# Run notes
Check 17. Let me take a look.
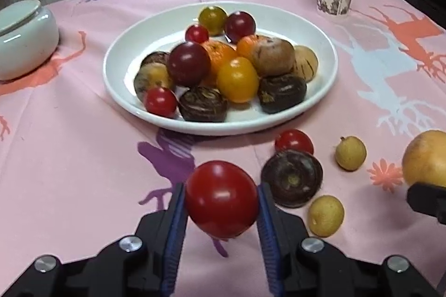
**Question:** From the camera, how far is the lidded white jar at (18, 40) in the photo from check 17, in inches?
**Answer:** 12 inches

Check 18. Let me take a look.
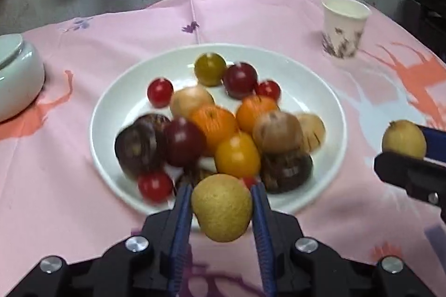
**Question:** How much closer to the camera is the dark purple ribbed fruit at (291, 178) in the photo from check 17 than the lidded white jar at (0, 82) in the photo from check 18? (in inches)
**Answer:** 4 inches

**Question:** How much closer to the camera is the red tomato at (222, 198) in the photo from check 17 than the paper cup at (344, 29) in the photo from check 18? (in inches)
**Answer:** 10 inches

